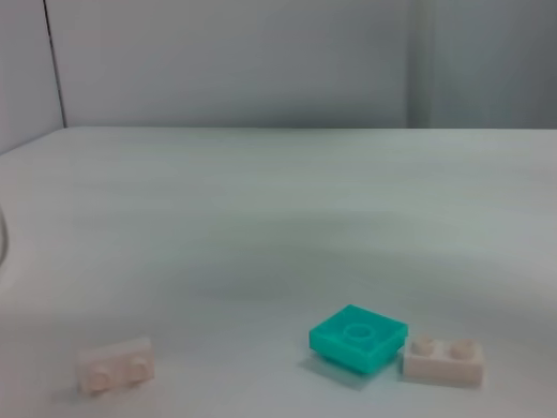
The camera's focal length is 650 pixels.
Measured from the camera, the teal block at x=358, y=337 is 11 inches away.
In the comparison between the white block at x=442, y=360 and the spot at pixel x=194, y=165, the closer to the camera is the white block at x=442, y=360.
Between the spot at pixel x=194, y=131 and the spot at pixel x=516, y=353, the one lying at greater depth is the spot at pixel x=194, y=131.
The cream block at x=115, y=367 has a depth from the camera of 11 inches.
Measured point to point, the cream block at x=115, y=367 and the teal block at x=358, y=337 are 4 inches apart.
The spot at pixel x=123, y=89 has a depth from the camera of 29 inches.
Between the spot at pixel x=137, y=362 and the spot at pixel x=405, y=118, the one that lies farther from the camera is the spot at pixel x=405, y=118.
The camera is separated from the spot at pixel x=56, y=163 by 24 inches.
